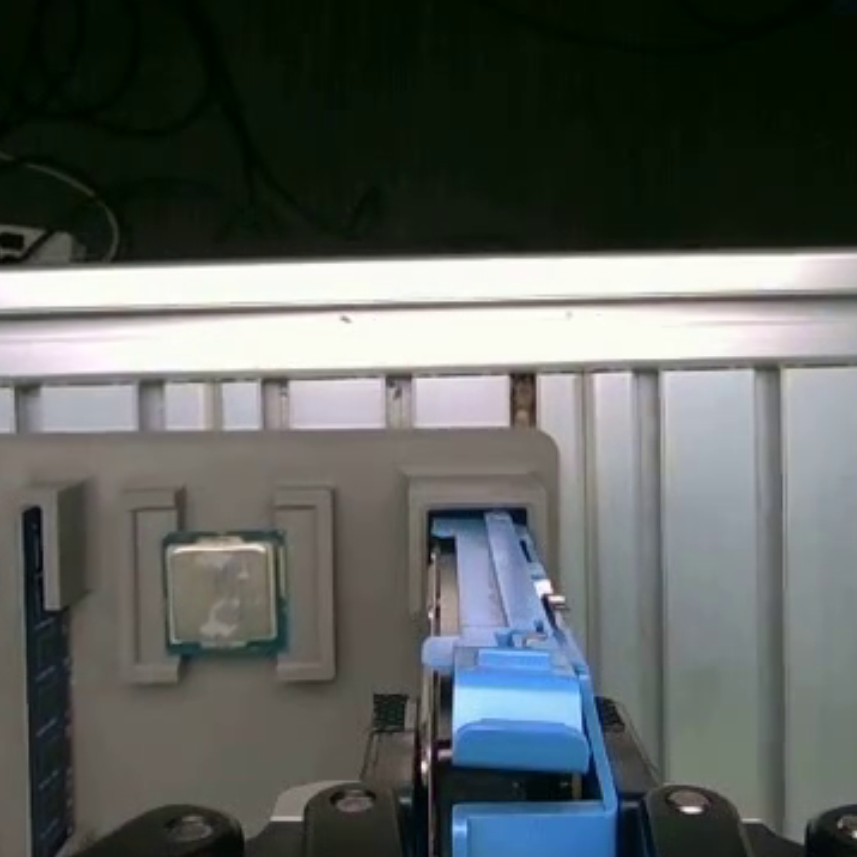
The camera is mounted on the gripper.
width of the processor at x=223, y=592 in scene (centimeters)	3.6
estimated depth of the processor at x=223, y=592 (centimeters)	28.7
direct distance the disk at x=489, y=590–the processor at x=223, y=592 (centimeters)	12.3
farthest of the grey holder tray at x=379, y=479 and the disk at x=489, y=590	grey holder tray
